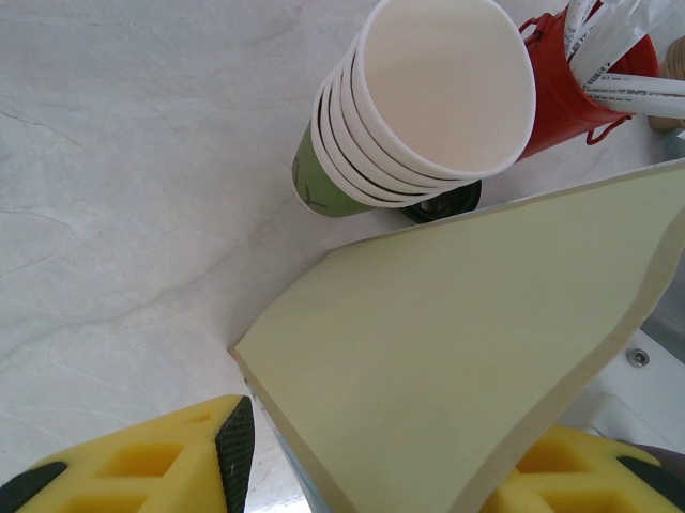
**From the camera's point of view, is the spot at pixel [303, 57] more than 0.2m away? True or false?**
true

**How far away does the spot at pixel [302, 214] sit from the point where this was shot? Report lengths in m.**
The depth is 0.329m.

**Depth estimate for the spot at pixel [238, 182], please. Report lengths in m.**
About 0.314m.

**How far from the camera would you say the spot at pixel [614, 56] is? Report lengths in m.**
Depth: 0.236m.

